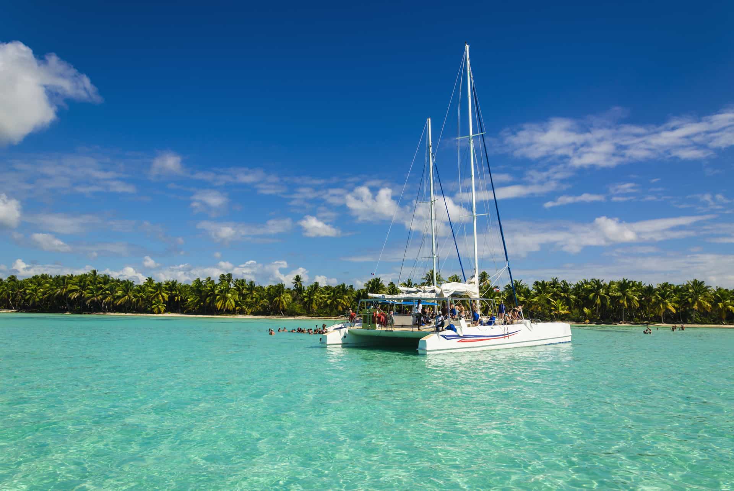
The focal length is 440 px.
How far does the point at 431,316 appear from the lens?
32.5m

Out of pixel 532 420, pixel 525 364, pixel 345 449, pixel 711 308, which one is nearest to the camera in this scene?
pixel 345 449

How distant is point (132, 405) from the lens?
1263cm

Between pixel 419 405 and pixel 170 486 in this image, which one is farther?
pixel 419 405

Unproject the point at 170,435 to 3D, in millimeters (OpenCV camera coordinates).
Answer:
(-4365, 4216, 9828)

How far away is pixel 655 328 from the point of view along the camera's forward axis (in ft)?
201

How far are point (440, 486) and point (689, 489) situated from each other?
4.01 meters

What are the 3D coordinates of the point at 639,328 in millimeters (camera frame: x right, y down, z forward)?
(39302, 11915, 63781)

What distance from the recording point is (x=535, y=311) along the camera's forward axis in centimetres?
7356

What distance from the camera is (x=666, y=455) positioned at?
875 cm

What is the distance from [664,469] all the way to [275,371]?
14.6 m

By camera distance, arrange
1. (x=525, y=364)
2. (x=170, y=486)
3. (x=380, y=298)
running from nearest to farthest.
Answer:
(x=170, y=486)
(x=525, y=364)
(x=380, y=298)

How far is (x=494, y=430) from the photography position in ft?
33.5

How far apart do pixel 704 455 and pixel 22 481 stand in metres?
12.4

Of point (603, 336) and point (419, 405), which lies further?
point (603, 336)

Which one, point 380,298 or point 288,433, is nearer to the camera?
point 288,433

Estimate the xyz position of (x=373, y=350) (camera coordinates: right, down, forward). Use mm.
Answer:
(394, 6566, 27609)

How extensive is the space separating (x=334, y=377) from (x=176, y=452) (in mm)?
9107

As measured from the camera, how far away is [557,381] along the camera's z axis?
661 inches

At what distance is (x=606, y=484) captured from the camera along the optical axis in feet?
24.1

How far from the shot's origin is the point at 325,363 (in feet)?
71.5

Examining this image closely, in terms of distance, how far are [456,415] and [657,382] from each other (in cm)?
1055

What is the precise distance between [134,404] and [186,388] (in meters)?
2.57
